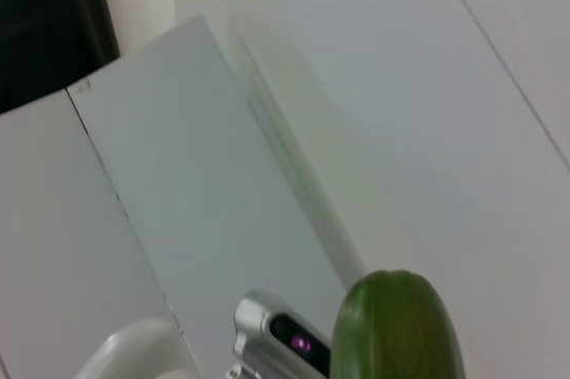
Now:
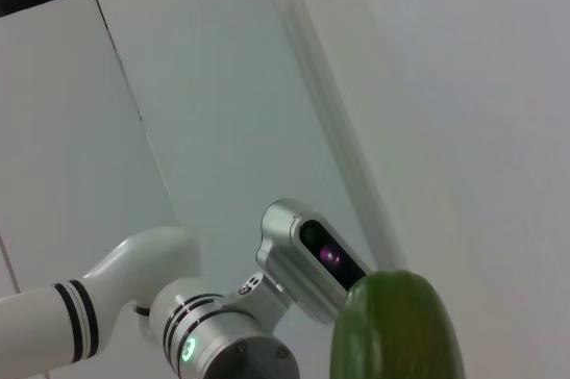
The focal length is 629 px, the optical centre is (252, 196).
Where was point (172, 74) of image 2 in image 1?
[149, 162]
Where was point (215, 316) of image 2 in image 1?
out of view
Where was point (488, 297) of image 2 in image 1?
[469, 355]
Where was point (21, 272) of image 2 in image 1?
[13, 371]
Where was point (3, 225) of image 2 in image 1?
out of view
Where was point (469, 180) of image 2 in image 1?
[435, 245]
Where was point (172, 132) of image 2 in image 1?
[153, 217]
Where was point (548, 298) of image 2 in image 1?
[522, 353]
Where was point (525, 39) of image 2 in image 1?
[462, 119]
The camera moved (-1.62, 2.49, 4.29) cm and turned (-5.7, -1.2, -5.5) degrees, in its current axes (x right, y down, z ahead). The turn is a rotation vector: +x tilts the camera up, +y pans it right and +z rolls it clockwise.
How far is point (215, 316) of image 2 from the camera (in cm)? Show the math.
Same point in image 1: out of view, so can't triangulate
Depth by eye ≈ 40.0 cm
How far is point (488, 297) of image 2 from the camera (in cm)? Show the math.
Same point in image 1: (469, 355)
Lens distortion: small
Corrected for the turn = (469, 355) rotated by (5.7, 1.2, 5.5) degrees = (466, 311)
Shift in x = 466 - 488 = -22 px
Pixels from centre = 466 - 252 = 214 px
Depth = (focal length · move right - pixels from centre · move ahead) / shift = (629 · (-1.62) - 214 · 4.29) / (-22) = (-1018.98 - 918.06) / (-22) = -1937.04 / (-22) = 88.0 cm
